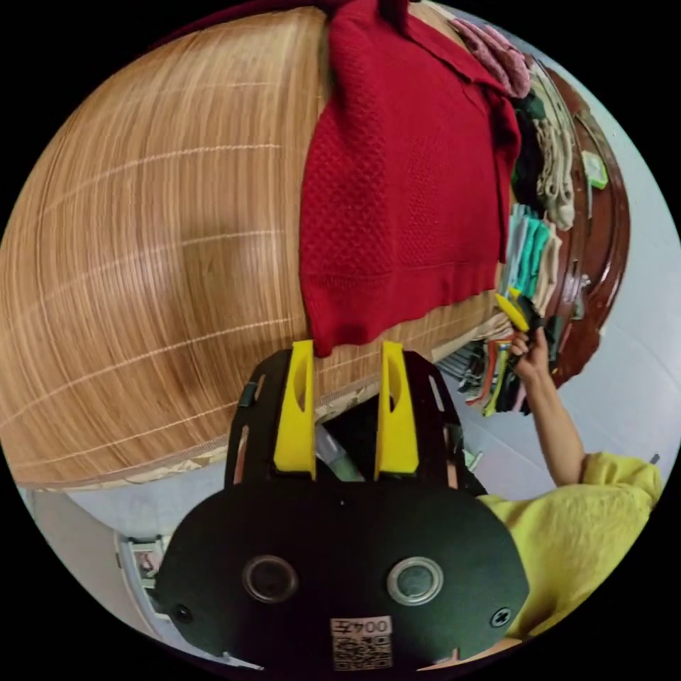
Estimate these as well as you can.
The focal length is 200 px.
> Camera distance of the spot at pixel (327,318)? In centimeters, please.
About 22.8 centimeters
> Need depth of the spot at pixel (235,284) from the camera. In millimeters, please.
About 163 millimeters
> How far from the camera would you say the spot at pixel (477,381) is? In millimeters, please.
About 1020 millimeters
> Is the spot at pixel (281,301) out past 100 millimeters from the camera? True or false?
True
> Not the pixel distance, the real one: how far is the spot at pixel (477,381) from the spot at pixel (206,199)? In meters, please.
About 1.316 meters
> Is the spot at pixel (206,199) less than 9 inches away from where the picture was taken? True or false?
True
